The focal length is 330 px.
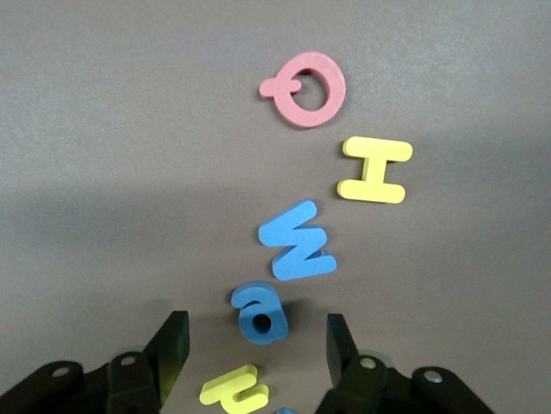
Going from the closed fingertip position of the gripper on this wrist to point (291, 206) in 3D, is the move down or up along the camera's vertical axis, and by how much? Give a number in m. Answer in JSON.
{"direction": "up", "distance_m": 0.064}

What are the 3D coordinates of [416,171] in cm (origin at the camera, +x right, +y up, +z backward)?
(6.9, 2.0, -16.7)

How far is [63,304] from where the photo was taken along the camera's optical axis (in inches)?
6.94

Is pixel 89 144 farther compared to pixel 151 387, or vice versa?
pixel 89 144

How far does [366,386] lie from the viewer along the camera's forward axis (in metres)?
0.10

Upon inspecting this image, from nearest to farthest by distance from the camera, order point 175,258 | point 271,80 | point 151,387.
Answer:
point 151,387 < point 271,80 < point 175,258

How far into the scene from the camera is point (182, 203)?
0.549ft

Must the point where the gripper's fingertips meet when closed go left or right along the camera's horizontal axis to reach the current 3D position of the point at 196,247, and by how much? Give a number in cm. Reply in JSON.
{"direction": "left", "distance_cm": 3.2}

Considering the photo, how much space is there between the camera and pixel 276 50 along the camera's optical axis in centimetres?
15.4

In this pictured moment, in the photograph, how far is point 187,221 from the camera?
0.17 metres

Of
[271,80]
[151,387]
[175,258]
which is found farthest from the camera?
[175,258]

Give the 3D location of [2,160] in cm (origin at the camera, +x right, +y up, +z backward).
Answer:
(-13.4, 2.4, -16.1)

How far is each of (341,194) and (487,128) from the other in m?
0.08

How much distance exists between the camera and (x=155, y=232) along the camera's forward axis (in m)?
0.17

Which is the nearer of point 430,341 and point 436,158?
point 436,158

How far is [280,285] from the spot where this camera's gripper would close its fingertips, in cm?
2.9

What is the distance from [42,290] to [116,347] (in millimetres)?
49

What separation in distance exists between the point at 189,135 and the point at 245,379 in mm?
131

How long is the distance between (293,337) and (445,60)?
0.16 metres

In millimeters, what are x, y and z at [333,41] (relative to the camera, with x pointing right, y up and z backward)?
(26, 78, -154)

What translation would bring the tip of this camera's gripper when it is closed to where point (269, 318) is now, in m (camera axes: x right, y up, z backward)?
(0.006, 0.004, -0.015)

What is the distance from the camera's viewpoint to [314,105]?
15.9 centimetres

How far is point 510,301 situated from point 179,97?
0.20 meters

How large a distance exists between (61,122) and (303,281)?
0.14 metres

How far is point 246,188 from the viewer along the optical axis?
0.17m

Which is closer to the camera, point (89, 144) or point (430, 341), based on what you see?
point (89, 144)

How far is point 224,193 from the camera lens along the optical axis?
0.17 metres
